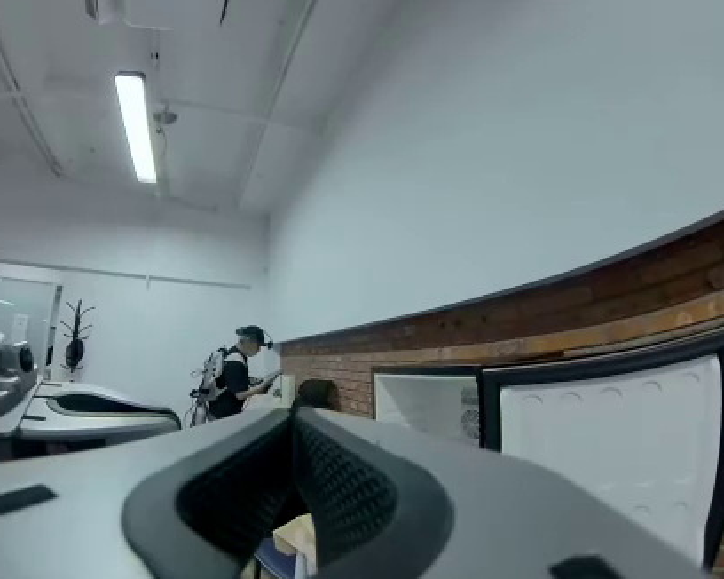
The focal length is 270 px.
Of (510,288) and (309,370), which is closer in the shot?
(510,288)

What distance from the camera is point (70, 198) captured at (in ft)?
6.324

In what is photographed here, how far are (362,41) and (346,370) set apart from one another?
2.109 m

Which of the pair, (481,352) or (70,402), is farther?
(481,352)

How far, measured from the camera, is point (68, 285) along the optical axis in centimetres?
183.0

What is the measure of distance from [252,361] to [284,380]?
0.516 m

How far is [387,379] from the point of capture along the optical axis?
0.779 metres

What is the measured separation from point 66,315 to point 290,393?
2.524 metres

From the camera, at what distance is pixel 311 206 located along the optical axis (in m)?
2.051

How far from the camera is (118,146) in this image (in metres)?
1.847

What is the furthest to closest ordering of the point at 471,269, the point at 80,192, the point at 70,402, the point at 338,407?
the point at 80,192, the point at 338,407, the point at 471,269, the point at 70,402

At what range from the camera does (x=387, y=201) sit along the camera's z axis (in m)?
1.248

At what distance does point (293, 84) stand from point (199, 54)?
0.712 m

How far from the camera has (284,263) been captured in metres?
2.555

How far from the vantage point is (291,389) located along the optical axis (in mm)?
2484

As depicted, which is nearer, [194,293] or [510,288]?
[510,288]

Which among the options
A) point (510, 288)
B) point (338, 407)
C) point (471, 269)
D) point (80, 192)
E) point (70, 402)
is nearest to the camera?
point (70, 402)

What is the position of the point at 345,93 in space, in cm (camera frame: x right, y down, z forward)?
(-5.7, -136.9, 164.5)

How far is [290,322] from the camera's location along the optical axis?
90.21 inches

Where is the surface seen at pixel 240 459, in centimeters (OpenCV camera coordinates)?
(-3.1, 4.7, 6.1)

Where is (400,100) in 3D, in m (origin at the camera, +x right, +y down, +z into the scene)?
(0.223, -0.907, 1.171)

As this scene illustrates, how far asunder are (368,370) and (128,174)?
3.447 meters

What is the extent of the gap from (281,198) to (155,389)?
2551 mm
